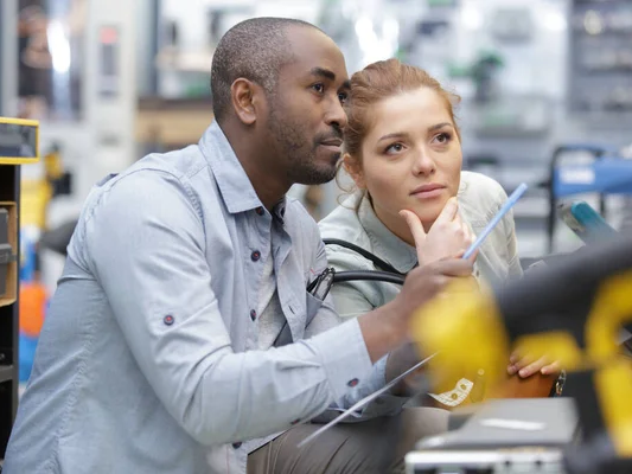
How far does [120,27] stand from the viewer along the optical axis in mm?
8679

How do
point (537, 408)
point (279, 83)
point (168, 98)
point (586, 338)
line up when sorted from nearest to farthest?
1. point (586, 338)
2. point (537, 408)
3. point (279, 83)
4. point (168, 98)

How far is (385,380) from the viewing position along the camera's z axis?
5.53ft

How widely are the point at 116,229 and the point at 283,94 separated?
0.40 m

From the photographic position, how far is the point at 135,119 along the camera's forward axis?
8.65 metres

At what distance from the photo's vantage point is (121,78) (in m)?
8.69

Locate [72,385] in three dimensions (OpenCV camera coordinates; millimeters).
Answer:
(-385, 236, 1608)

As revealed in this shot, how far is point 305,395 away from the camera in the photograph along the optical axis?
1371mm

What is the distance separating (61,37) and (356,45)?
2.91m

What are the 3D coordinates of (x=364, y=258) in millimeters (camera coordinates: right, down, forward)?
(101, 45, 2100)

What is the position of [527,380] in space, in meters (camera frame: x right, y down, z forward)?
(0.39, 0.26, 1.85)

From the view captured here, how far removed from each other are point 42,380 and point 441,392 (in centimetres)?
75

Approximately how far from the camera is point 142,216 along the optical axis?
59.5 inches

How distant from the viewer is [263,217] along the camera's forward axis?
5.82ft

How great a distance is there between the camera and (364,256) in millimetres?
2084

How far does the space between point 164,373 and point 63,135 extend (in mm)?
7638

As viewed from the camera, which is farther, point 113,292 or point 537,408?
point 113,292

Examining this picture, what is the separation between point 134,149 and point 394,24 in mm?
2450

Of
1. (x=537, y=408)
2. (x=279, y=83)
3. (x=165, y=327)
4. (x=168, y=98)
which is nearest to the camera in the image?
(x=537, y=408)

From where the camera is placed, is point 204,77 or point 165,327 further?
point 204,77

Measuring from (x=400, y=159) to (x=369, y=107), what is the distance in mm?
144

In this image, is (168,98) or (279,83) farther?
(168,98)

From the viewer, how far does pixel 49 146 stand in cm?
818
